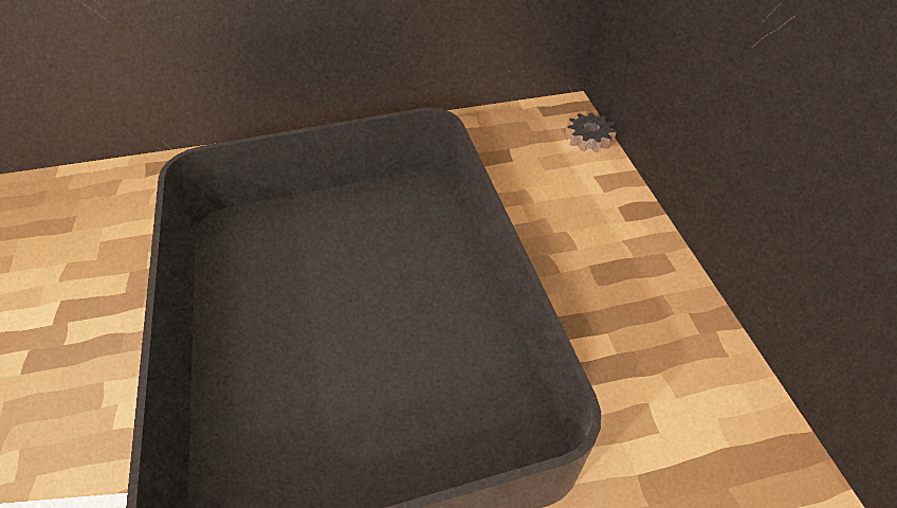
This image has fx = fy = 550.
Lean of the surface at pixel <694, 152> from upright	0 degrees
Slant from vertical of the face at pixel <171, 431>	0 degrees
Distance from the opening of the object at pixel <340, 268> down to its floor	2.6 in
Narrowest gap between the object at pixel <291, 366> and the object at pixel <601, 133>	4.8 in
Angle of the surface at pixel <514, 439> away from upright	90 degrees
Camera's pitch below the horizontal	50 degrees
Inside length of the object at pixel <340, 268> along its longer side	12.0 in
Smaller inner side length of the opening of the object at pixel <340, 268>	9.2 in
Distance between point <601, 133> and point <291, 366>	14.2 in
